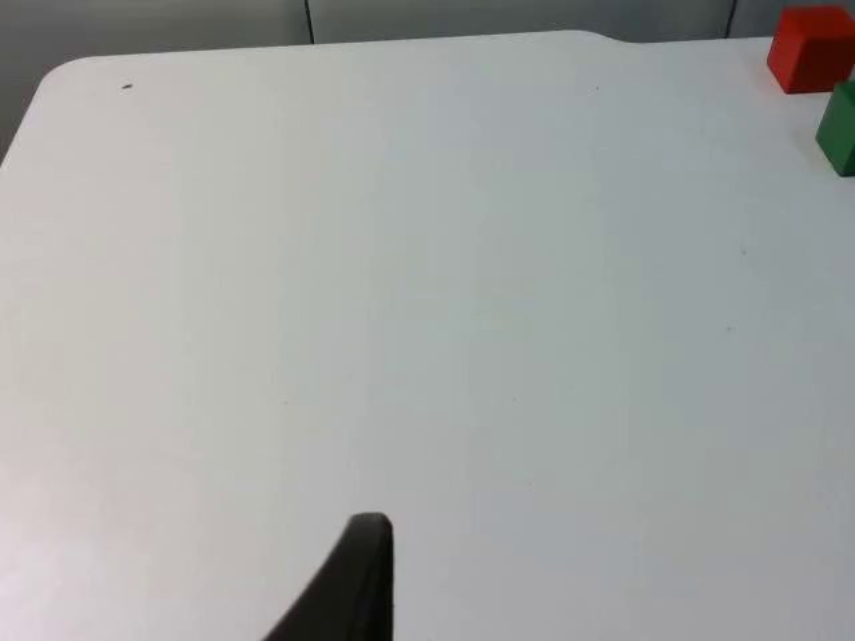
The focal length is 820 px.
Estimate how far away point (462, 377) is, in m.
0.504
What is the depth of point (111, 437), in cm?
48.6
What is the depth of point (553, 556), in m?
0.425
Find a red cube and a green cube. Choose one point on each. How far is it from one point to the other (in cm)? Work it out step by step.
Red cube: pixel (811, 54), depth ≈ 65.9 cm
Green cube: pixel (835, 136), depth ≈ 61.2 cm
Gap in the image plane ≈ 7.7 cm
Depth gap = 65.9 − 61.2 = 4.7 cm
Distance = √(gap in the image plane² + depth gap²) = √(7.7² + 4.7²) = 9.0 cm
